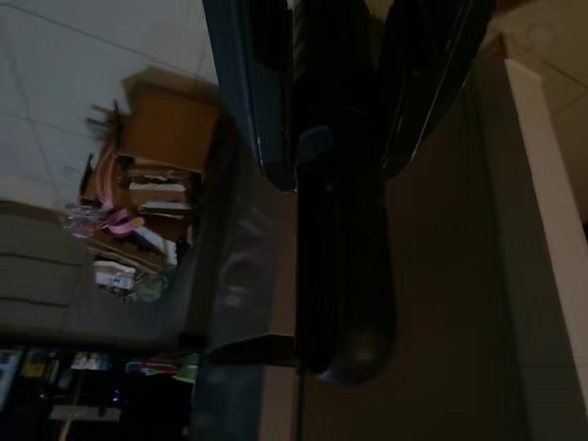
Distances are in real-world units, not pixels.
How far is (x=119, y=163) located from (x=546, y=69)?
1305mm

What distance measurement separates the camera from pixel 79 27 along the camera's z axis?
41.04 inches

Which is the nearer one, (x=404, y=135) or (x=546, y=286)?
(x=404, y=135)

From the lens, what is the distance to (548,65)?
3.481 ft

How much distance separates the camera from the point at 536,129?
857mm

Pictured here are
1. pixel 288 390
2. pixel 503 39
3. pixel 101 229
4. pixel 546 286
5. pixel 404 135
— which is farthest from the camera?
pixel 101 229

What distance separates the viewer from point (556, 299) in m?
0.721

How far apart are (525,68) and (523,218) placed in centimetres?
45.1

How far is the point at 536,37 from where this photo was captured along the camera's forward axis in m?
0.985

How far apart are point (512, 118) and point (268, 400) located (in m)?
0.816

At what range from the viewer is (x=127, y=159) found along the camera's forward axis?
45.47 inches

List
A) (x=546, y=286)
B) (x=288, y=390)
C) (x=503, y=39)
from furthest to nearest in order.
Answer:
(x=503, y=39) > (x=546, y=286) > (x=288, y=390)

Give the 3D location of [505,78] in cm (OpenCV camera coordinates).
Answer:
(52.5, -35.9, 90.8)

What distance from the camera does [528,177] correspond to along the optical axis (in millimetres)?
801

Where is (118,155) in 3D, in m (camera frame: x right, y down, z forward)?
(-0.538, -0.210, 1.133)

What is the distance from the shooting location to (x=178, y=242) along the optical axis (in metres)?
1.320

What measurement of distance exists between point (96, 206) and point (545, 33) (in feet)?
4.810

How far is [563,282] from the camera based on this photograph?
733mm

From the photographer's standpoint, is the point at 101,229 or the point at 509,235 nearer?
the point at 509,235

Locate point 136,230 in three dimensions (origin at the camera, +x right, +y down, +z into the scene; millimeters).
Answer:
(-551, 22, 1290)

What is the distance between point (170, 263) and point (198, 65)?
2.370ft

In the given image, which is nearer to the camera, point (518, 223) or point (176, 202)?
point (518, 223)

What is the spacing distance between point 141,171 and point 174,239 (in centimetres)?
28.1
